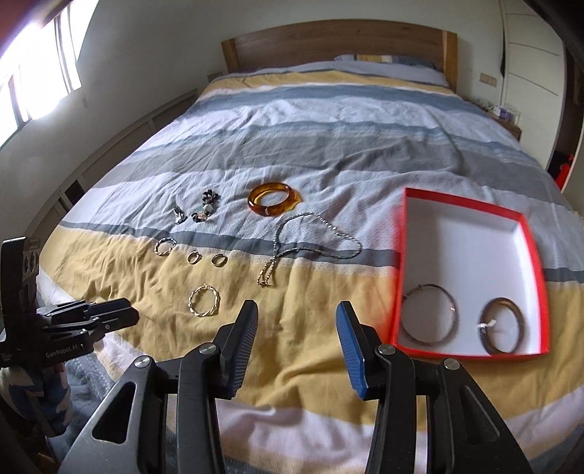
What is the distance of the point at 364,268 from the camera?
9.79 inches

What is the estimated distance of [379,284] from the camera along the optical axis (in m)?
0.23

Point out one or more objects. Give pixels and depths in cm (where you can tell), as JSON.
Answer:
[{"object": "wooden headboard", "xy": [340, 44]}, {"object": "amber bangle", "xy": [273, 199]}, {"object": "dark bangle", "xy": [502, 323]}, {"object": "red box", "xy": [469, 261], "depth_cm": 22.7}, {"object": "chain necklace", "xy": [314, 236]}, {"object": "thin bangle", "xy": [428, 313]}]

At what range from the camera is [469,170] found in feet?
1.11

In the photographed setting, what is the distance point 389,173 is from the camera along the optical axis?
0.35 m

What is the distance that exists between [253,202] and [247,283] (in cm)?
14.7

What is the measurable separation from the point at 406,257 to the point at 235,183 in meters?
0.32

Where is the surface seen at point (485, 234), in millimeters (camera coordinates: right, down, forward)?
(274, -21, 241)

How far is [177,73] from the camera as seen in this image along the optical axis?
135.8 centimetres

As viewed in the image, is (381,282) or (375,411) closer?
(375,411)

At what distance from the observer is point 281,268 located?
0.879ft

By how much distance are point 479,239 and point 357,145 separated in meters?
0.31

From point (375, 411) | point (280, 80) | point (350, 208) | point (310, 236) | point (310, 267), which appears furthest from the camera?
point (280, 80)

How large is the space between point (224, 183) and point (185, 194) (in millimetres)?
88

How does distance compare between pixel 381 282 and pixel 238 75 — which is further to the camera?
pixel 238 75

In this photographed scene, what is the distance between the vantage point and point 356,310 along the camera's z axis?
0.22 m

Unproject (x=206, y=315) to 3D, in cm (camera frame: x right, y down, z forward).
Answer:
(-10.5, 7.7, 23.7)

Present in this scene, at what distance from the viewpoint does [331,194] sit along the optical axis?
34.4 cm
